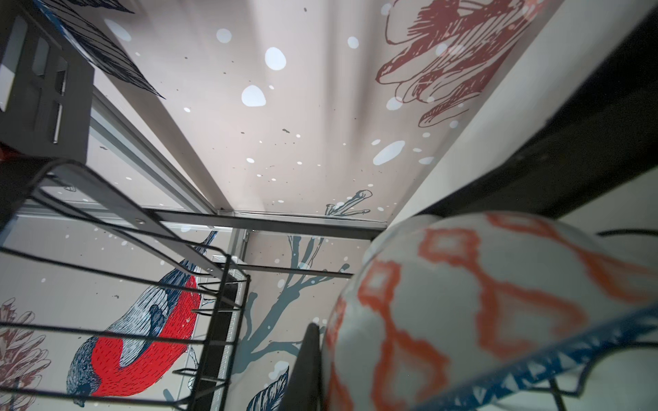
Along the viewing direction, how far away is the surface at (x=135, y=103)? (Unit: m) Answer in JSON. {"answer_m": 0.310}
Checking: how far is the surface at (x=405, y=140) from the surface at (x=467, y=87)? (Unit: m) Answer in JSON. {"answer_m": 0.096}
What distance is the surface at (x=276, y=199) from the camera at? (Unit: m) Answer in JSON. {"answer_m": 0.523}
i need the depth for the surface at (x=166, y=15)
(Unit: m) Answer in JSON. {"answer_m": 0.215}
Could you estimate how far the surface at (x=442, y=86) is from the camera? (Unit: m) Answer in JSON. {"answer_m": 0.248}
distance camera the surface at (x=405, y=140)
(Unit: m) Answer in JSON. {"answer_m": 0.326}
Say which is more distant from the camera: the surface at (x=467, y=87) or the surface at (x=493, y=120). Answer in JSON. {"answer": "surface at (x=467, y=87)"}
